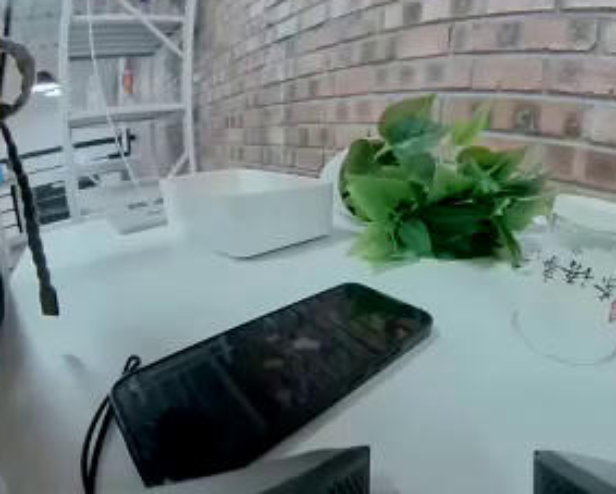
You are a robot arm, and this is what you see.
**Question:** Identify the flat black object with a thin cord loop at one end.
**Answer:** It is a smartphone with a wrist strap attached.

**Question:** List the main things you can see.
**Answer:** There is a black phone, a white bin, a green leafy plant, a clear container with printed characters, a white table, a brick wall and a white metal frame.

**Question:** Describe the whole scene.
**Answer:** A white table stands beside a brick wall, with a black phone lying on it in front of a white bin, a leafy green plant and a clear container with dark writing. A white metal shelving or ladder-like frame stands in the background, and parts of a gripper show at the bottom edge.

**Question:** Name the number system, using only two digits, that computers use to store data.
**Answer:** Binary

**Question:** How far does the camera sit from the box at x=249, y=207? No need to be exact.
**Answer:** 31 centimeters

